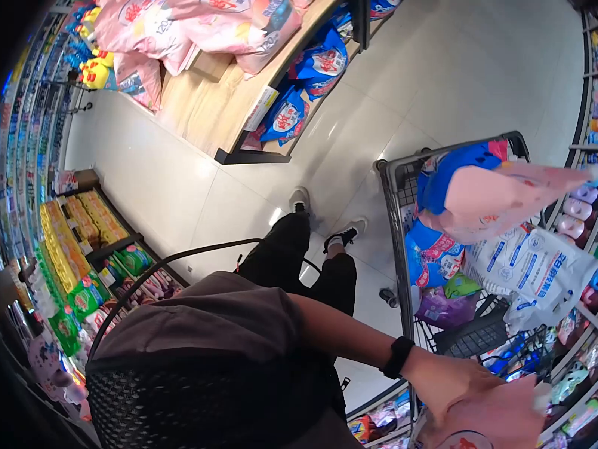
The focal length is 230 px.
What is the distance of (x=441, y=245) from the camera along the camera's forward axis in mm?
519

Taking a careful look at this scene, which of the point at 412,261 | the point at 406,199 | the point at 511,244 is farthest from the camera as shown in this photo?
the point at 406,199

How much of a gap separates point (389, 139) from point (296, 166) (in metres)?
0.524

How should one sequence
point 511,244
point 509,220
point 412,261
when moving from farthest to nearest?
point 412,261 > point 511,244 > point 509,220

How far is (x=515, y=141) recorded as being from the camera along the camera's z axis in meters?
0.317

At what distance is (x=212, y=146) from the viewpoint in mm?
637

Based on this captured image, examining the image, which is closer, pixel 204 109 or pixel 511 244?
pixel 511 244

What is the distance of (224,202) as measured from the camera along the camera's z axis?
141.1 centimetres

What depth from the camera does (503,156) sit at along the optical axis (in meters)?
0.340

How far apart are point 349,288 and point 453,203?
549 mm

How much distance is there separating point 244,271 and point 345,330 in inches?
13.77

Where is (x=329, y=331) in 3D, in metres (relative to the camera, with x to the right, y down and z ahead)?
(0.035, 0.137, 0.271)

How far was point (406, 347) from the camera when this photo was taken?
24.2 centimetres

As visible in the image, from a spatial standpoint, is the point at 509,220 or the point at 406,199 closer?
the point at 509,220

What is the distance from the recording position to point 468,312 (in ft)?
1.993

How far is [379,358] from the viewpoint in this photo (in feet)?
0.808

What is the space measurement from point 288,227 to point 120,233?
171.2 centimetres

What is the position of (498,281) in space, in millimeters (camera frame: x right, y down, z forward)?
(517, 156, 422)

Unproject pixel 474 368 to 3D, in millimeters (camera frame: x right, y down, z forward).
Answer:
(231, 204, 197)

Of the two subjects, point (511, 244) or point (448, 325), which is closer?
point (511, 244)

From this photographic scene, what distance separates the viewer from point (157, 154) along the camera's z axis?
2164 mm

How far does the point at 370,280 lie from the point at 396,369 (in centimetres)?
116.3

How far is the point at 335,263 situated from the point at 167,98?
2.972 feet
